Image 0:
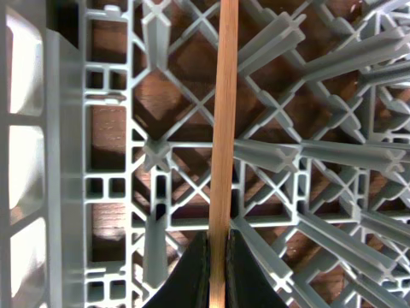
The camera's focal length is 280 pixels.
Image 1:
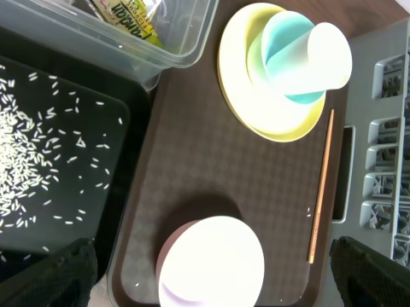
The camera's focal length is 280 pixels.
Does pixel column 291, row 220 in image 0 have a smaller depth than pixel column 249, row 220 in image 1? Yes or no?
Yes
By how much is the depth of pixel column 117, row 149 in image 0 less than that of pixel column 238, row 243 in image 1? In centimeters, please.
12.0 cm
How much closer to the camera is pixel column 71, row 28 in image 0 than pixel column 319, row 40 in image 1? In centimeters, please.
13.1 cm
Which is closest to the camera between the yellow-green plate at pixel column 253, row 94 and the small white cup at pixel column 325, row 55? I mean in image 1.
The small white cup
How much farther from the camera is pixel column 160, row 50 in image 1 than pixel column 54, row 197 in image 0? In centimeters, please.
6.5 cm
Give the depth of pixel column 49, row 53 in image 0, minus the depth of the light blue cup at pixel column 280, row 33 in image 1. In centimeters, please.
-23.0 cm
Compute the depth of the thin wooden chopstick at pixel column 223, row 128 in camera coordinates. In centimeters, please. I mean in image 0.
8.8 cm
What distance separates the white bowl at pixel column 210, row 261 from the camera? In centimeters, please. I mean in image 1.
32.1 cm
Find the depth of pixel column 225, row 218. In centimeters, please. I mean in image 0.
9.0 cm
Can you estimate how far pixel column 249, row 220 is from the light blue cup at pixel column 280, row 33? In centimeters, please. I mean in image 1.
24.6 cm
